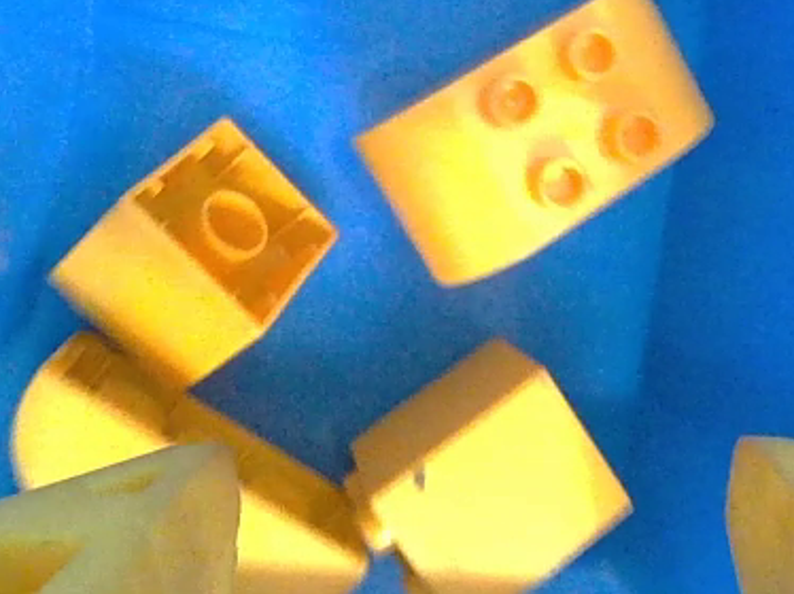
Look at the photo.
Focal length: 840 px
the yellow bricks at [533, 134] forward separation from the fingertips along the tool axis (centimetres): 6.1
